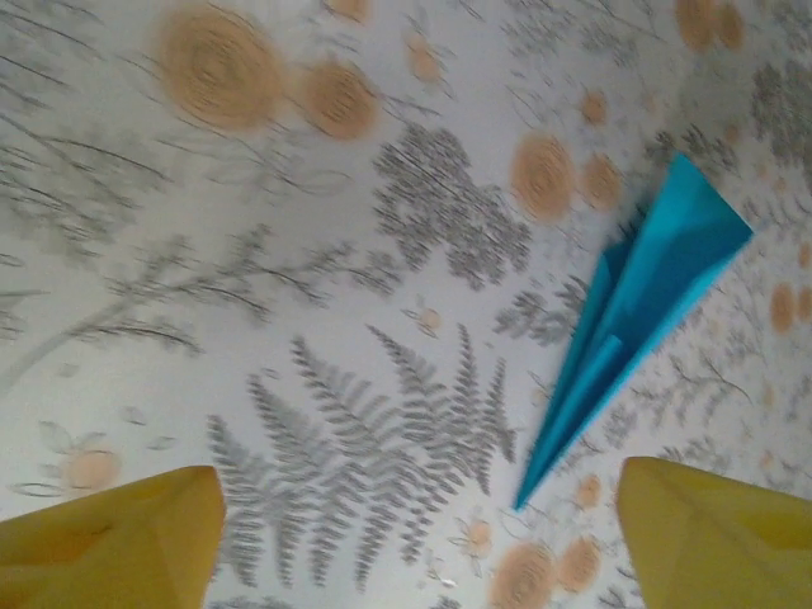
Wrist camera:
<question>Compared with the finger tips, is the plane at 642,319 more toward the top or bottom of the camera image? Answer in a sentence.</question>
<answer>The plane at 642,319 is closer to the top edge than the finger tips.</answer>
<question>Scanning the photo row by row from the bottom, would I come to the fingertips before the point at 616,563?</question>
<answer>No.</answer>
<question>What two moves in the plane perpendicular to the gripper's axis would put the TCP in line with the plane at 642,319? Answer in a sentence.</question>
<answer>It's 115 mm right and 43 mm down.</answer>
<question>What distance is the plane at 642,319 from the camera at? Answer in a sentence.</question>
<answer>It's about 248 mm away.</answer>
